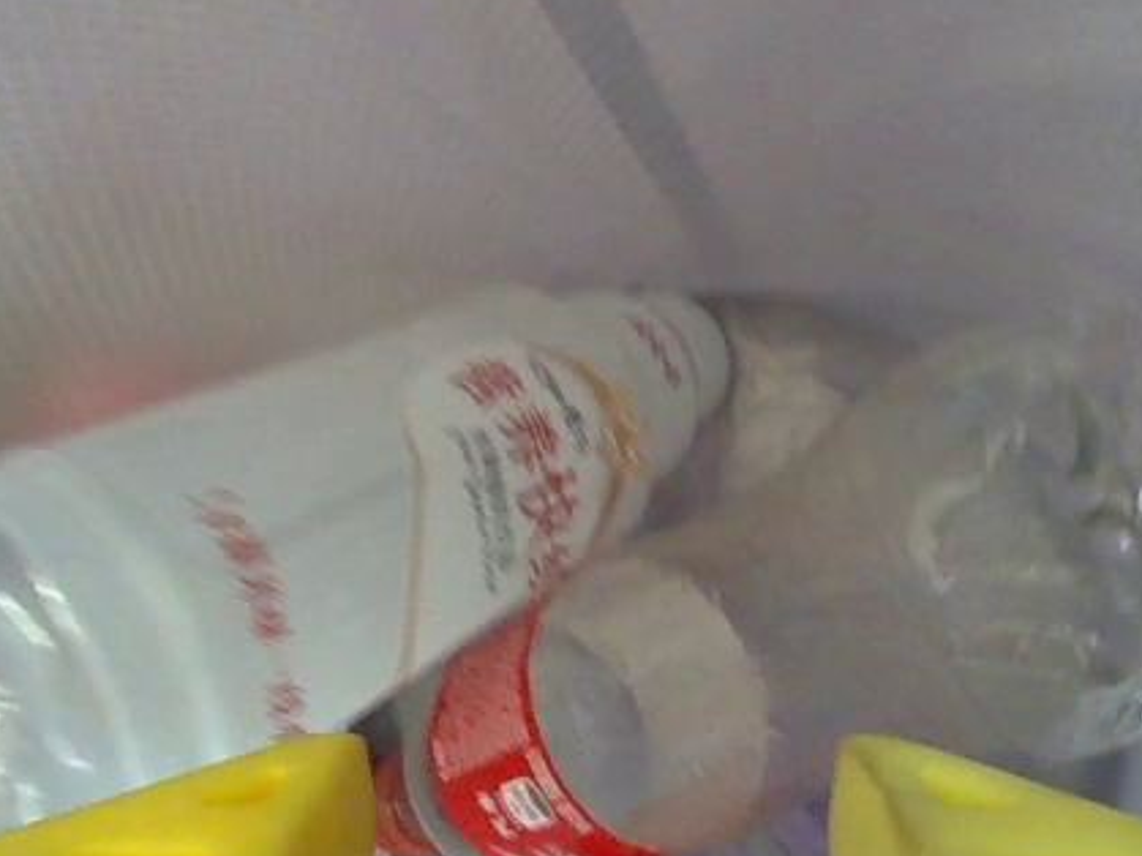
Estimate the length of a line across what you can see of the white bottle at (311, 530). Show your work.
Physical size ~ 5.6 cm
Endpoints: (261, 374), (369, 706)
Size in the image = sqrt((369 - 261)**2 + (706 - 374)**2) = 349 px
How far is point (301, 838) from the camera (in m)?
0.074
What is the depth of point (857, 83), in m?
0.128
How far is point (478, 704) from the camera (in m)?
0.223
